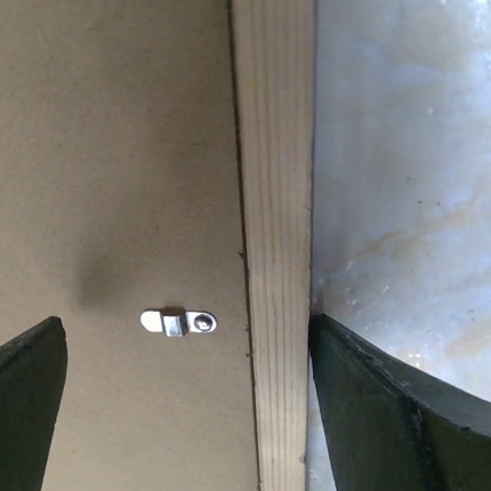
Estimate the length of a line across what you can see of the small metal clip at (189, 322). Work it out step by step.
Actual span ≈ 2.5 cm
Edges: (142, 322), (216, 322)
Span in the image = 216 − 142 = 74 px
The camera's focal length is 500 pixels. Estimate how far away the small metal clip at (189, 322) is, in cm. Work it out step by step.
Distance from the camera = focal length × actual span ÷ span in the image = 500 × 2.5 ÷ 74 = 16.9 cm
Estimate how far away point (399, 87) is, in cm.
10.9
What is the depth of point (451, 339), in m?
0.142
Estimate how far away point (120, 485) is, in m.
0.216
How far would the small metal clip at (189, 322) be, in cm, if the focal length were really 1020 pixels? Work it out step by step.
Distance from the camera = focal length × actual span ÷ span in the image = 1020 × 2.5 ÷ 74 = 34.5 cm
